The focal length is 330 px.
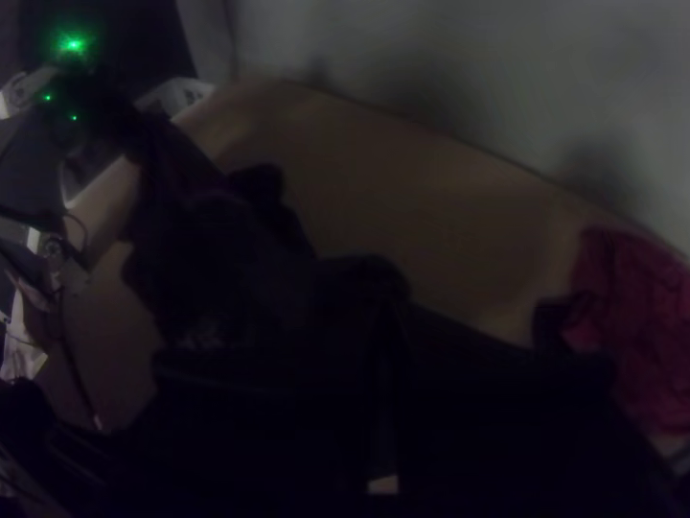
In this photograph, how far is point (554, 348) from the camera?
30.2cm

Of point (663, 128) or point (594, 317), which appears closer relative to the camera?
point (594, 317)

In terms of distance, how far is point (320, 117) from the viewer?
2.136 ft

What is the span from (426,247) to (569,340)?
22.6 centimetres

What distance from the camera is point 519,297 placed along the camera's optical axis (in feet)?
1.227

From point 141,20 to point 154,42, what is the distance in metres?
0.160

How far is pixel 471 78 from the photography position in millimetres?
549

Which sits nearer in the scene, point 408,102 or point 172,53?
point 408,102

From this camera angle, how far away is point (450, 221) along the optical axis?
0.458 metres

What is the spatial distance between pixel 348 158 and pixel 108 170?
0.643 meters

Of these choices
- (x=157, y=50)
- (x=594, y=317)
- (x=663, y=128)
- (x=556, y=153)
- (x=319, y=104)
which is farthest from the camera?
(x=157, y=50)

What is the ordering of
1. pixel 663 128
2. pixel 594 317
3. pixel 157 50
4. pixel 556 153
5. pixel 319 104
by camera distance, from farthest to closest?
pixel 157 50
pixel 319 104
pixel 556 153
pixel 663 128
pixel 594 317

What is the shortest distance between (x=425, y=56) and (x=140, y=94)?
3.428 ft

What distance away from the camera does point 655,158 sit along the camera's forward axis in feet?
1.215

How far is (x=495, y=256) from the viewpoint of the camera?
413mm

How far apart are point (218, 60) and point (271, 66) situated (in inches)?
17.76

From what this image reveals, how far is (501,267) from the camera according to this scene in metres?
0.403

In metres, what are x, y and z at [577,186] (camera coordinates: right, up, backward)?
(0.476, 0.139, -0.544)

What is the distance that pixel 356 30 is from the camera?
643 millimetres

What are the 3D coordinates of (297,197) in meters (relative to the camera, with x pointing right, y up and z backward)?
(-0.078, 0.098, -0.523)

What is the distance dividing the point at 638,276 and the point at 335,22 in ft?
2.689

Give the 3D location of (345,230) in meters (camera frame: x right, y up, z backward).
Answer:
(0.001, 0.040, -0.473)

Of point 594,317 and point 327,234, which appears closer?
point 594,317
